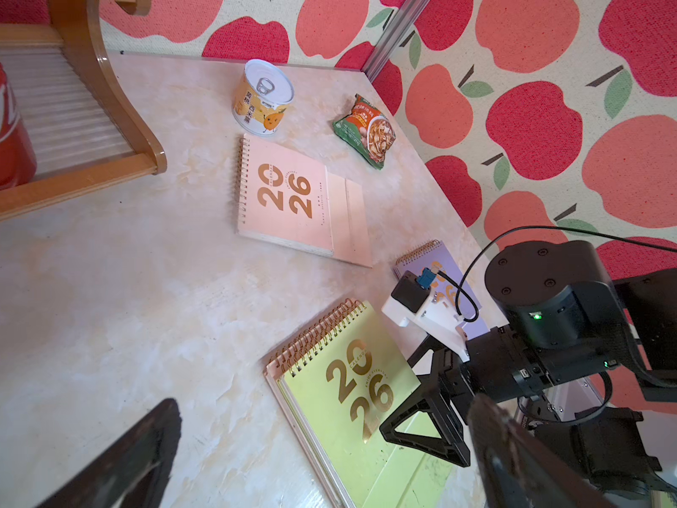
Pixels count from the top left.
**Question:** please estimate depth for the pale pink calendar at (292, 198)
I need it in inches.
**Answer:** Roughly 15.4 in from the viewpoint.

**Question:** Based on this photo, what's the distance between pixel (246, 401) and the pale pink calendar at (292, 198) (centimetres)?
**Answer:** ~24.0 cm

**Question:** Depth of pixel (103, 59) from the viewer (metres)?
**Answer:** That's 0.260 m.

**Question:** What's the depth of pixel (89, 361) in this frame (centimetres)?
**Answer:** Roughly 21.6 cm from the viewpoint.

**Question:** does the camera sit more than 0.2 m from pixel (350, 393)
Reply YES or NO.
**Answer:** YES.

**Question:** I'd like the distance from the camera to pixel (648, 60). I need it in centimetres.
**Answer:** It's about 47.6 cm away.

